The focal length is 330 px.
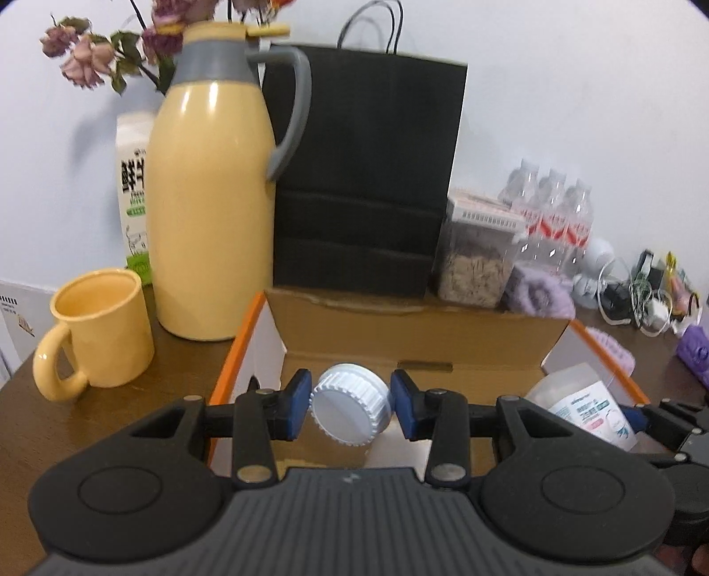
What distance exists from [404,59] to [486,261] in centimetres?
29.1

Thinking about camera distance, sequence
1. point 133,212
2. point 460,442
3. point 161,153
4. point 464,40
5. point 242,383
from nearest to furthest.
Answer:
point 460,442 → point 242,383 → point 161,153 → point 133,212 → point 464,40

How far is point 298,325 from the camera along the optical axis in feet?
0.980

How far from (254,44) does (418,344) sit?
33.4cm

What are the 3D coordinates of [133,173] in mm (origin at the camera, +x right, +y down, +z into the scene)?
(-271, -152, 323)

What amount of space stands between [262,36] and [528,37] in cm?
45.7

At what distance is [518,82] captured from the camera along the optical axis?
419mm

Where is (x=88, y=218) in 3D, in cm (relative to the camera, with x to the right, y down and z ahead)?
(-55.7, -16.4, 51.8)

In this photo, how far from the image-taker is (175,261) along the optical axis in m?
0.278

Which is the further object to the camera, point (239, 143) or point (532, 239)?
point (532, 239)

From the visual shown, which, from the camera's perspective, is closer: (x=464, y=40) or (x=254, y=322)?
(x=254, y=322)

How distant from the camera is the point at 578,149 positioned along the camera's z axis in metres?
0.464

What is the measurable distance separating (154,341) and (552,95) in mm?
696

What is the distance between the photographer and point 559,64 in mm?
390

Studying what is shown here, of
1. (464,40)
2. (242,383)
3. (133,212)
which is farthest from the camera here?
(464,40)

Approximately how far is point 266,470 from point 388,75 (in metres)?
0.422

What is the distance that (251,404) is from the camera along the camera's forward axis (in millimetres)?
92

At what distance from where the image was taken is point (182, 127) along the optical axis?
231 millimetres

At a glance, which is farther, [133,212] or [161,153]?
[133,212]

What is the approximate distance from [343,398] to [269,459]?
0.208ft

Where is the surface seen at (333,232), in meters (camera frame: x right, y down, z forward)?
(-0.027, -0.084, 0.433)

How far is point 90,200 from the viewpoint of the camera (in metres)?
0.501

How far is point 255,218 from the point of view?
0.296m
